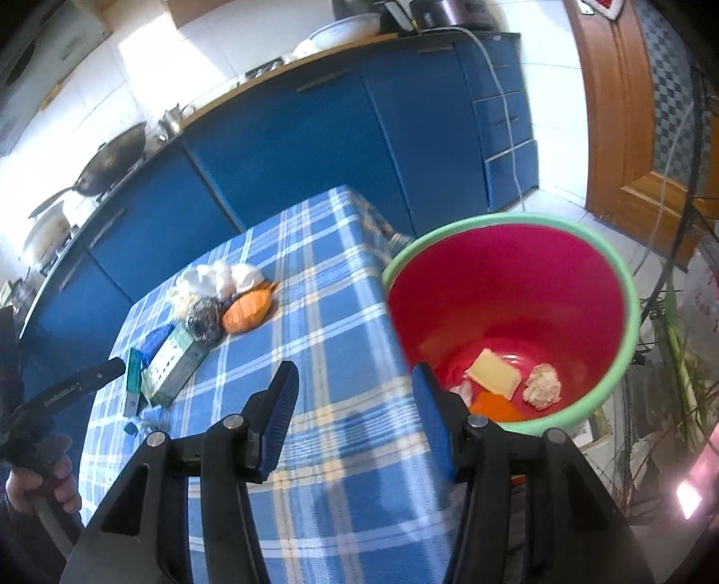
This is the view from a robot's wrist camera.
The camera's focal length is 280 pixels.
* **camera-to-red bin at column 512, row 288 distance:** 321 millimeters
* **camera-to-point at column 430, row 378 distance:** 102 millimeters
* **camera-to-point at column 478, row 76 distance:** 655 millimeters
* **camera-to-point at column 476, row 381 distance:** 388 millimeters
* **camera-to-point at column 243, row 360 distance:** 233 millimeters
* **camera-to-point at column 264, row 303 distance:** 250 millimeters
